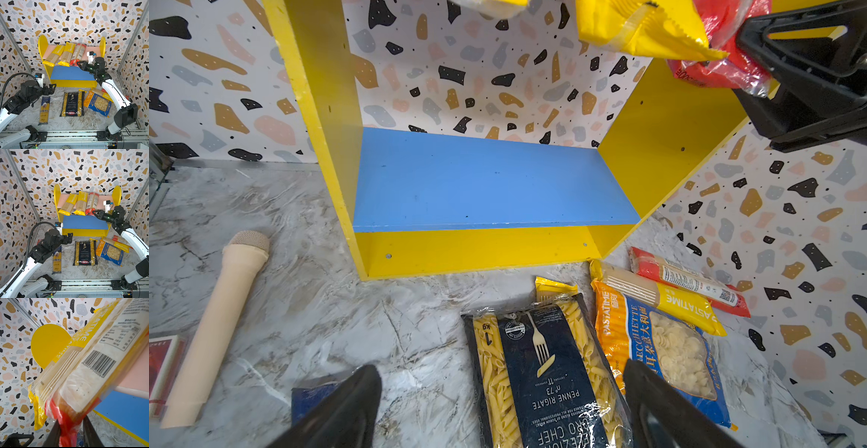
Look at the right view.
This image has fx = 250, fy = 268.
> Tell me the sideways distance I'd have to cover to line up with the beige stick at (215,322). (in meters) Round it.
Left by 0.36 m
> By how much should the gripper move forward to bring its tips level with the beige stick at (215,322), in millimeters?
About 184 mm
